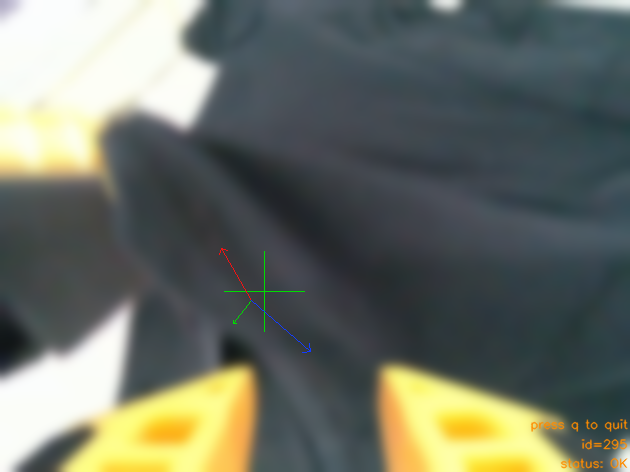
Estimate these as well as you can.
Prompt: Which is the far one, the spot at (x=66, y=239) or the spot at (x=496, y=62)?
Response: The spot at (x=496, y=62)

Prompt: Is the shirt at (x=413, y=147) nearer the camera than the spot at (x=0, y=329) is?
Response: Nope

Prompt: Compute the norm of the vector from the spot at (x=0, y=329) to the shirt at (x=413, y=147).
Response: Approx. 33.1cm

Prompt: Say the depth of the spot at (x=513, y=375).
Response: Approx. 25.6cm

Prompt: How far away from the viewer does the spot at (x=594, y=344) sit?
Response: Approx. 25.1cm

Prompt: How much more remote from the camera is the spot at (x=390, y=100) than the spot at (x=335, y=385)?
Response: Approx. 11.6cm

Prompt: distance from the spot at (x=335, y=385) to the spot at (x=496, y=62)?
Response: Approx. 34.2cm

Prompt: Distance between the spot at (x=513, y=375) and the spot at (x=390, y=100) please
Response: Approx. 27.6cm

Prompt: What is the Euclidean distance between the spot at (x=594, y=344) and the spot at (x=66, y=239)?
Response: Approx. 29.8cm

